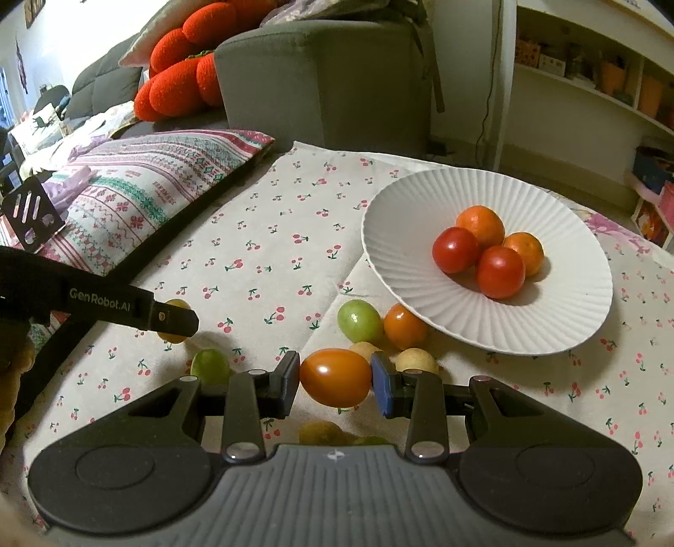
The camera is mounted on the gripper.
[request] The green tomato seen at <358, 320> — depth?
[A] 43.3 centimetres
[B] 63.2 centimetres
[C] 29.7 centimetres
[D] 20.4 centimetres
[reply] D
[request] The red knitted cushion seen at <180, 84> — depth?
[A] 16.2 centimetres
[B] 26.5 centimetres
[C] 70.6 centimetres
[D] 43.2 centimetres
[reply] D
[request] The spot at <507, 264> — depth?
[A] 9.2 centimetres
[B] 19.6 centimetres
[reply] B
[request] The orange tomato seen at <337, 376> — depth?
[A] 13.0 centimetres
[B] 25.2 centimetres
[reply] A
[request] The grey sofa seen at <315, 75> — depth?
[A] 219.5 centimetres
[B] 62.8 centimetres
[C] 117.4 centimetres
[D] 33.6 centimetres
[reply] D
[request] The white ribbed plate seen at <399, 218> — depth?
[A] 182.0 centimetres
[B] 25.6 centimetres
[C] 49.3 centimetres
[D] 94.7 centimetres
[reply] B
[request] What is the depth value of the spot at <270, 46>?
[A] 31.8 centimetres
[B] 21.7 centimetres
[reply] A
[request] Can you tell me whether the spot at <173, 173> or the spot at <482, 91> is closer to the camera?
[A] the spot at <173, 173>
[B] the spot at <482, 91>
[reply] A
